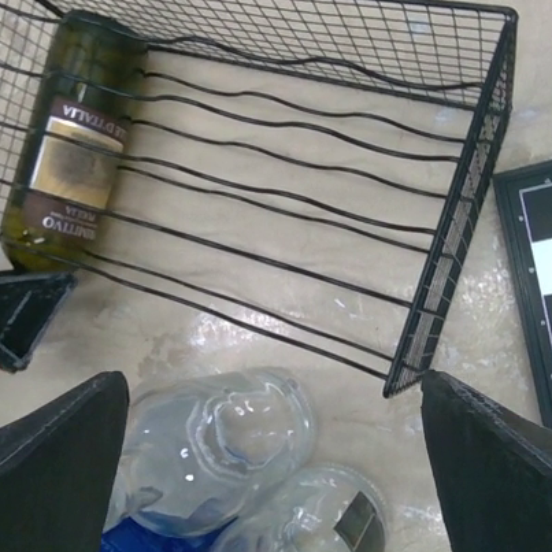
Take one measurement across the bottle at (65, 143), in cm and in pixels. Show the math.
Real size ≈ 6.9 cm
Opposite edges: (30, 134), (118, 158)
Size in the image = √((118 - 30)² + (158 - 134)²) = 91 px
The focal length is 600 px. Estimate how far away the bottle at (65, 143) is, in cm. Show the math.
Distance = focal length × real size / size in the image = 600 × 6.9 / 91 = 45.5 cm
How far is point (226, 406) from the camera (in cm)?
39.1
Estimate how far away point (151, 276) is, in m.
0.515
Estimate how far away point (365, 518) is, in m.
0.386
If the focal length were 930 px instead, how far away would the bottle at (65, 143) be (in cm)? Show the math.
Distance = focal length × real size / size in the image = 930 × 6.9 / 91 = 70.5 cm
